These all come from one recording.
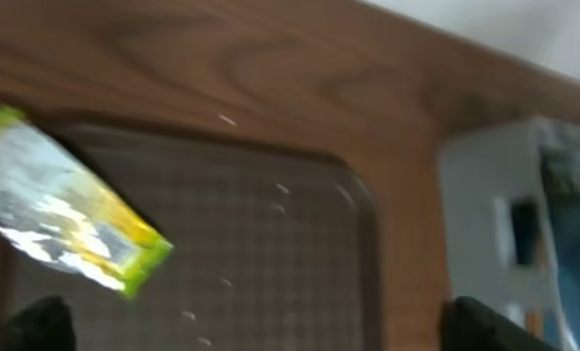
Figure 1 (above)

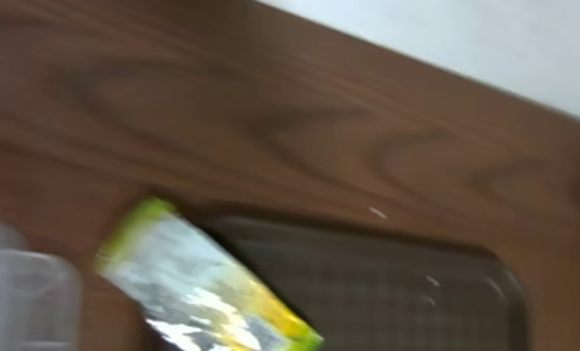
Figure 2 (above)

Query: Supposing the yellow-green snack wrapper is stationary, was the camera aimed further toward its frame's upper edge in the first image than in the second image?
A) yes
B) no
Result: B
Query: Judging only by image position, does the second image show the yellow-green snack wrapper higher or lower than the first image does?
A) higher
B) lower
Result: B
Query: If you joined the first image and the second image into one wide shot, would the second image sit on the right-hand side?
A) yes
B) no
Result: B
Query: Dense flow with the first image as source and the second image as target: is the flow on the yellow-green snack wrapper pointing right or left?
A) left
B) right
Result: B
